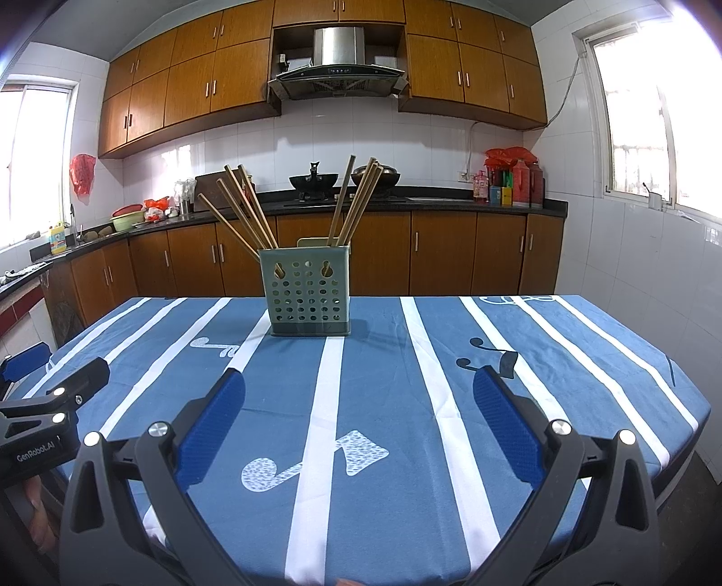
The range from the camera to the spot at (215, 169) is 1.8 metres.
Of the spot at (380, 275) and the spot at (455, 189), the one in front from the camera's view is the spot at (380, 275).
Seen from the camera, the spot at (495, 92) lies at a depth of 1.4 metres.
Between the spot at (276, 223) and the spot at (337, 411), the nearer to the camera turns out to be the spot at (337, 411).
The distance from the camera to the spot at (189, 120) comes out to 1.4 metres.
